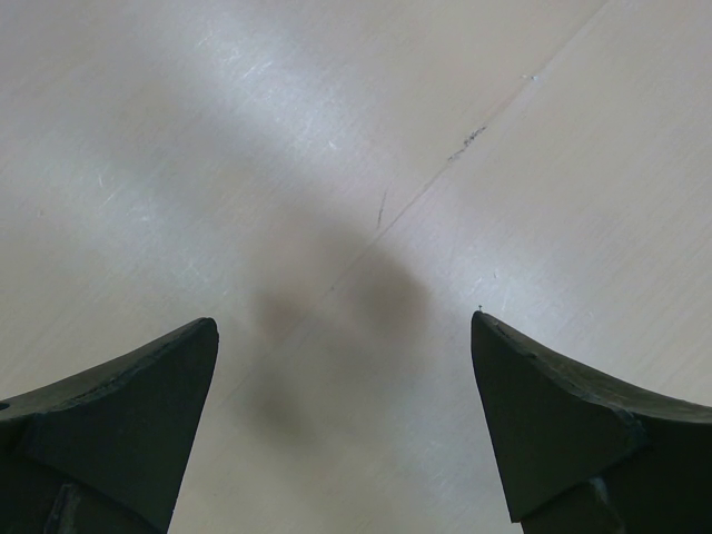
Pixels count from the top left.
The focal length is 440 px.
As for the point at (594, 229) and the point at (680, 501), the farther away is the point at (594, 229).
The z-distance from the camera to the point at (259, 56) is 17.1 cm.
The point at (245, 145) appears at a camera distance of 17.4 cm.
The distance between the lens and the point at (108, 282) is 17.6 cm.
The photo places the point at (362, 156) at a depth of 17.7 cm.
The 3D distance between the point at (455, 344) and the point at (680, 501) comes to 13.1 cm.
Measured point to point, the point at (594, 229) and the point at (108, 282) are 20.4 cm apart.
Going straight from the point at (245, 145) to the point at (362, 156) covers 4.7 cm.
